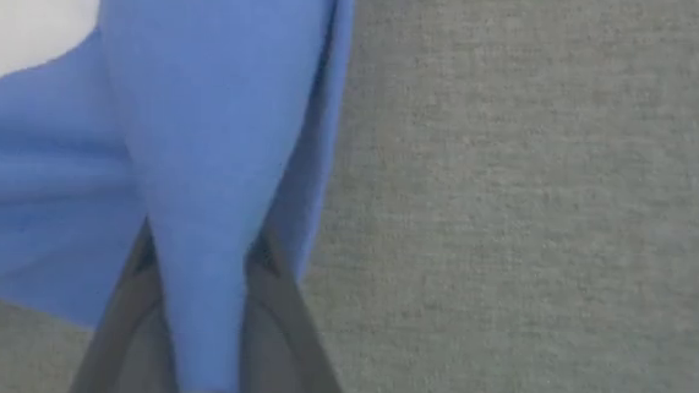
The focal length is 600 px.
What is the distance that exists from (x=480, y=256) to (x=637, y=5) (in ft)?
0.25

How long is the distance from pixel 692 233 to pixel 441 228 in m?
0.05

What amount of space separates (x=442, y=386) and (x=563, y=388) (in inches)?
1.04

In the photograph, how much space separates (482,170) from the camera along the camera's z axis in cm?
17.1

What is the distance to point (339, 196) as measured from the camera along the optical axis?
17.0cm

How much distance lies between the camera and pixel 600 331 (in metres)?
0.16

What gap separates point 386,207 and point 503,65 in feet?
0.16

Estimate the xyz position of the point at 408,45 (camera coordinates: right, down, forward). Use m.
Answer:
(0.017, -0.043, 0.177)

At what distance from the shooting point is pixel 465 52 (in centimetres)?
17.5

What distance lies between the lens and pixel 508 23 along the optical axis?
17.5cm

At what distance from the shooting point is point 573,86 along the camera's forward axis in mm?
171

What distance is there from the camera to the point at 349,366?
0.16 metres

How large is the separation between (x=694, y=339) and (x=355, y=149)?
8.6 cm

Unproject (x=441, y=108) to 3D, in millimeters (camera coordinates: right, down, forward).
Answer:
(24, -24, 174)

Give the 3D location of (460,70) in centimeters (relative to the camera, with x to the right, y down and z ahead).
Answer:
(3.0, -3.5, 17.5)

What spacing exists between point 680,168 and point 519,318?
0.170 ft

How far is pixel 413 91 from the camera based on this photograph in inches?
6.91

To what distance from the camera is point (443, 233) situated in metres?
0.17
